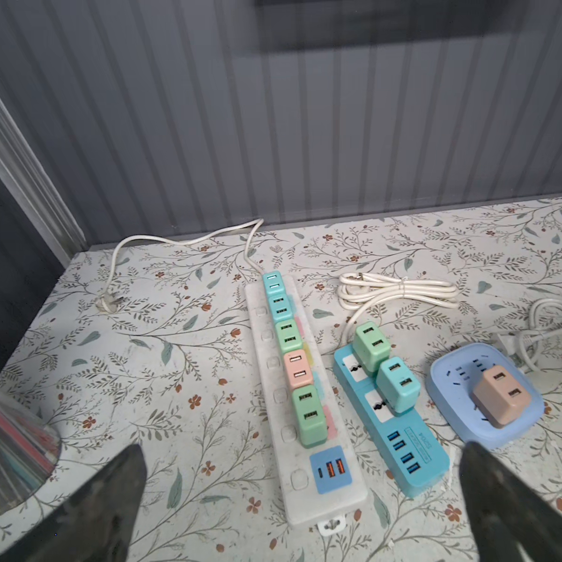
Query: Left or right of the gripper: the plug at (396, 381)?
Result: Right.
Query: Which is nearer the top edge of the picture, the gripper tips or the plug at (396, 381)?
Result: The plug at (396, 381).
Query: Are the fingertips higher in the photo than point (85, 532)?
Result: Yes.
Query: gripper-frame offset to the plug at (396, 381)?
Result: Right: 3.8 in; down: 5.4 in; forward: 7.0 in.
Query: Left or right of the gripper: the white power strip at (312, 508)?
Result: Right.
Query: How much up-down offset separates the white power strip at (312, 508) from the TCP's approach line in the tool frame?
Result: Down: 8.4 in.
